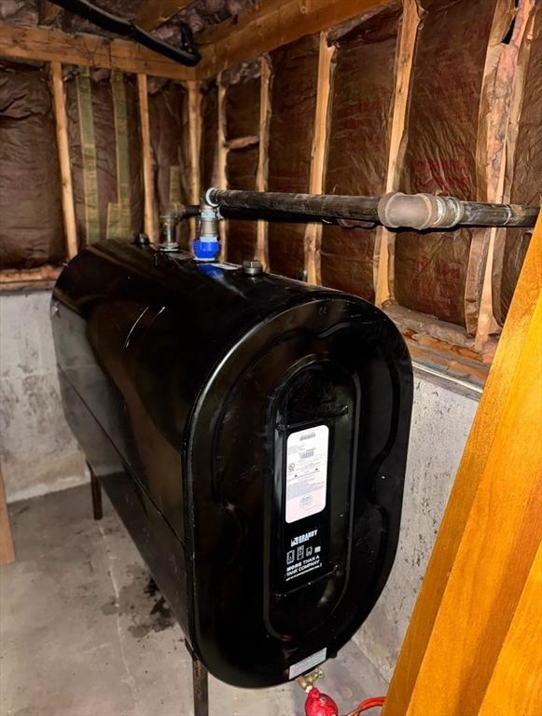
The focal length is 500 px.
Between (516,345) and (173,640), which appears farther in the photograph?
(173,640)

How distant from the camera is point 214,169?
283 cm

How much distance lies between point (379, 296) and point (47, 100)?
2.07 meters

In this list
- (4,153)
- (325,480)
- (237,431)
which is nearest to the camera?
(237,431)

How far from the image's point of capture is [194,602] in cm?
130

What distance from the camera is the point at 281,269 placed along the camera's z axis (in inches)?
95.2

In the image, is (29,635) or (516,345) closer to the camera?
(516,345)

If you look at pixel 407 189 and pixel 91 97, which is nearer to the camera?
pixel 407 189

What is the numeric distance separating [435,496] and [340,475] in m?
0.41

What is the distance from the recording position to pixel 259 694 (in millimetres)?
1946

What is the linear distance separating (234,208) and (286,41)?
862mm

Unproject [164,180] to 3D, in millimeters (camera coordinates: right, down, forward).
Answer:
(-645, -1078, 3033)

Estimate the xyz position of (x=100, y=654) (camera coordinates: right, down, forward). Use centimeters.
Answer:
(-70, 122, 206)

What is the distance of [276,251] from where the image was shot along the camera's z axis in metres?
2.42

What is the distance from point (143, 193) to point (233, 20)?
1040mm

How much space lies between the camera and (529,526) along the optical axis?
3.17 feet

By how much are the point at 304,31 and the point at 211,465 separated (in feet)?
5.97

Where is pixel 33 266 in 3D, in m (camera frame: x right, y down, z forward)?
(-1.33, -0.52, 2.80)

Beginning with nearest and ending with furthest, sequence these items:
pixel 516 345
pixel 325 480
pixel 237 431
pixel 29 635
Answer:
pixel 516 345, pixel 237 431, pixel 325 480, pixel 29 635

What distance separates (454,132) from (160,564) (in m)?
1.57

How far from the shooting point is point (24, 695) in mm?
1879

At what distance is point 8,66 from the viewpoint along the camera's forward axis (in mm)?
2492

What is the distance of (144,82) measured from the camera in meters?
2.80
